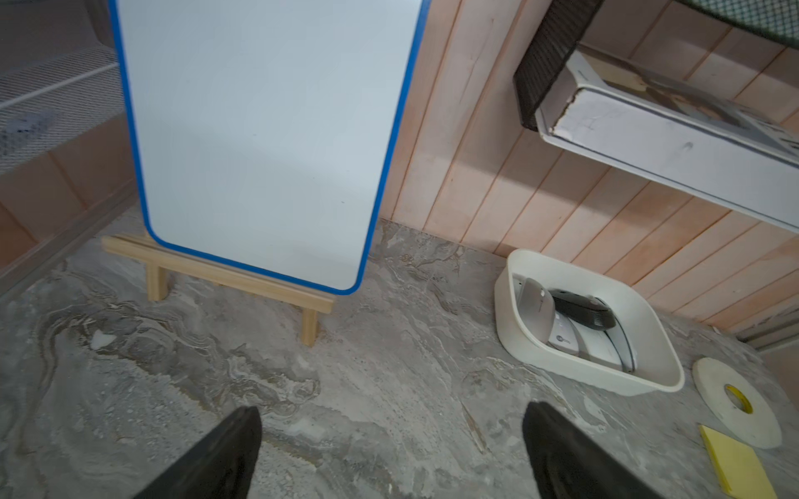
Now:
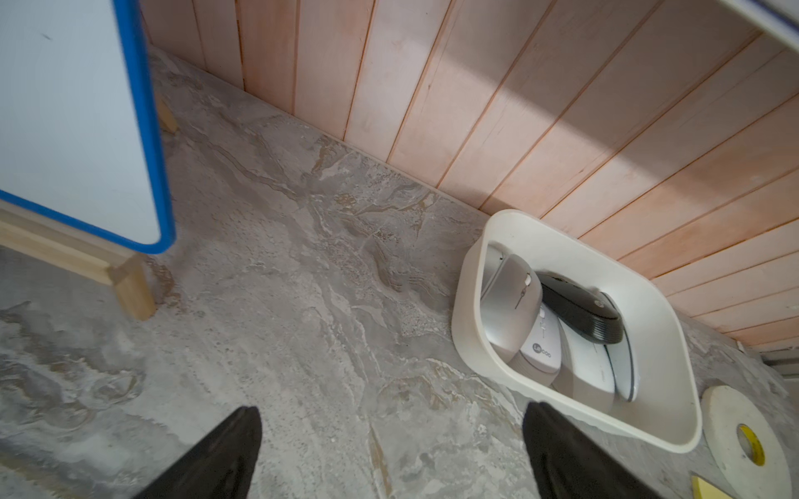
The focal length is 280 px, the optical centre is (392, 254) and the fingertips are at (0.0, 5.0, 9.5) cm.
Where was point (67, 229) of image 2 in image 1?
[302, 287]
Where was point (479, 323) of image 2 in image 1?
[521, 324]
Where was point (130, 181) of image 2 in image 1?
[348, 257]
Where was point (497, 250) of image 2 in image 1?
[516, 278]
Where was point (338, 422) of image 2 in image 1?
[441, 402]
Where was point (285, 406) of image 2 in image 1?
[405, 394]
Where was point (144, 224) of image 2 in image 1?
[350, 277]
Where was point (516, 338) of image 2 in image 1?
[544, 331]
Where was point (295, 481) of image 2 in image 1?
[424, 441]
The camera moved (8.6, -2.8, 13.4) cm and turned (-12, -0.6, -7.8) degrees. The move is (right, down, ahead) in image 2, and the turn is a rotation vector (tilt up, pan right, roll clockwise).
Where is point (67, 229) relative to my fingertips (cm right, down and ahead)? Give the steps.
Match in image 1: (302, 287)
Lens distortion: small
With the camera's turn undone = (302, 287) rotated by (12, 0.6, 7.8) degrees = (305, 216)
Shift in x = 305 - 67 = 238 px
Pixels from centre = 305 - 392 = -87 px
Depth = (focal length * move right - pixels from centre * move ahead) / shift = (280 * 8.6 - (-87) * 13.4) / 238 = (2408 - (-1165.8)) / 238 = 3573.8 / 238 = 15.0 cm
Right of the camera = (x - centre x) * depth / focal length = (67 - 392) * 15.0 / 280 = -17.4 cm
Down from the camera = (y - centre y) * depth / focal length = (229 - 254) * 15.0 / 280 = -1.3 cm
Offset = (right, down, depth) - fingertips = (-17.4, -1.3, 15.0) - (0.0, 5.0, 9.5) = (-17.4, -6.3, 5.5) cm
Between the fingers? no
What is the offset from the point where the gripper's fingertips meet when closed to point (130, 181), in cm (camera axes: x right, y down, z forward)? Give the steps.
Match in image 1: (348, 257)
Lens distortion: small
With the camera's turn undone = (348, 257) rotated by (12, 0.6, 7.8) degrees = (354, 192)
Shift in x = 354 - 130 = 224 px
Pixels from centre = 354 - 392 = -38 px
Depth = (focal length * move right - pixels from centre * move ahead) / shift = (280 * 8.6 - (-38) * 13.4) / 224 = (2408 - (-509.2)) / 224 = 2917.2 / 224 = 13.0 cm
Right of the camera ≈ -12.2 cm
Down from the camera ≈ -3.2 cm
Offset = (right, down, depth) - fingertips = (-12.2, -3.2, 13.0) - (0.0, 5.0, 9.5) = (-12.2, -8.2, 3.5) cm
Between the fingers? no
